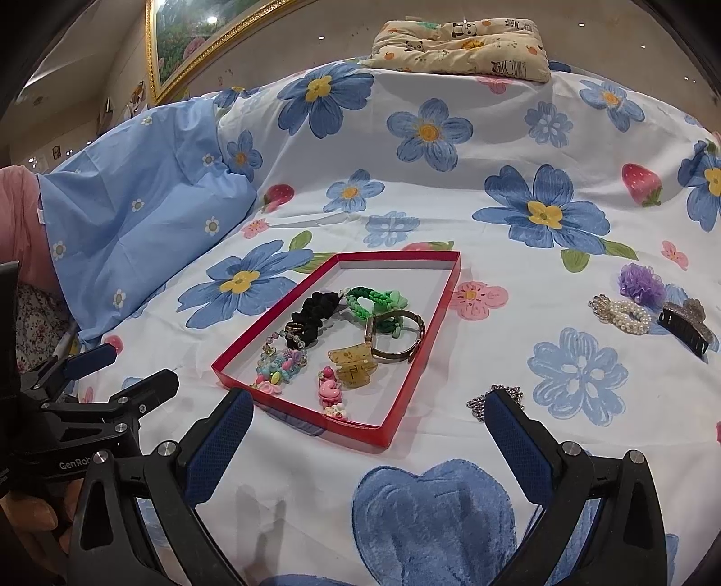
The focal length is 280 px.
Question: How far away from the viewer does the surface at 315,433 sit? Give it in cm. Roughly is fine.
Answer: 21cm

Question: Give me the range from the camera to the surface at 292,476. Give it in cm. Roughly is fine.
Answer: 16cm

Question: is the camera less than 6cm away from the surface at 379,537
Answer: Nope

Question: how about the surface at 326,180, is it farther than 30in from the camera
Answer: Nope

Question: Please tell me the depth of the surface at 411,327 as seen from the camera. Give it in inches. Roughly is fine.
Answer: 12in

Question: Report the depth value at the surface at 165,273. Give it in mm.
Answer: 549mm

